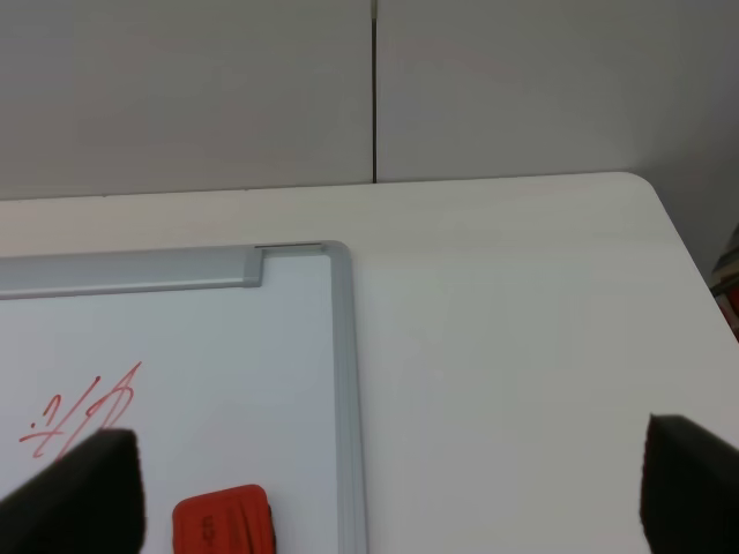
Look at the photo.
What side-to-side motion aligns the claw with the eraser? Left by 7.9 cm.
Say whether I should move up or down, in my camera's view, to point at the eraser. Down.
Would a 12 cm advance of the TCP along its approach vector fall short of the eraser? Yes.
